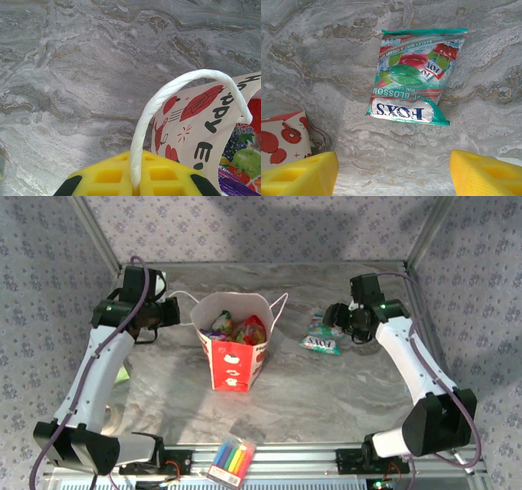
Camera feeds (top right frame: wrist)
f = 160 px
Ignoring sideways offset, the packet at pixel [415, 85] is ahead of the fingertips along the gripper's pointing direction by 14.5 centimeters.
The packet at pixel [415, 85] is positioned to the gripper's right.
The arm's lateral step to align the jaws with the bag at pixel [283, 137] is 17.8 centimeters to the left.
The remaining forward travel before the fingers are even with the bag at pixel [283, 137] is 13.8 centimeters.
